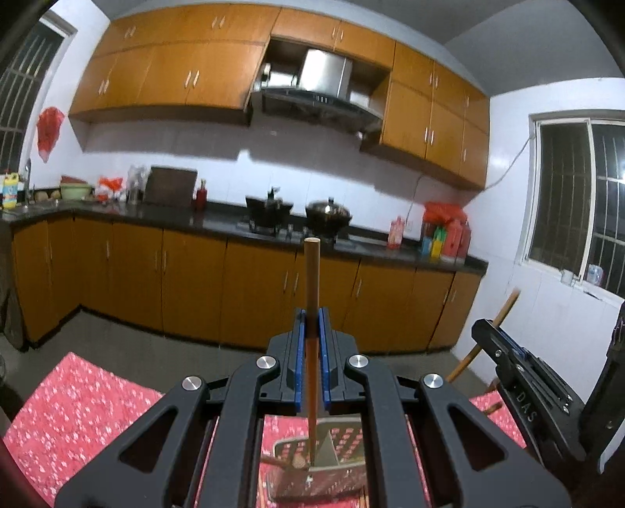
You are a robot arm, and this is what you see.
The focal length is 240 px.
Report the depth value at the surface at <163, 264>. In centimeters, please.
115.9 cm
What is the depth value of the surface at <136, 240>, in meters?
1.092 m
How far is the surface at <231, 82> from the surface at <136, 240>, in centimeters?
110.6 cm
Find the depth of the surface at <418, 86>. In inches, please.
53.9 in
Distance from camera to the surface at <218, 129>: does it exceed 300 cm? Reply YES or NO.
NO
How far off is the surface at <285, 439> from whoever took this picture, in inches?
8.5 in
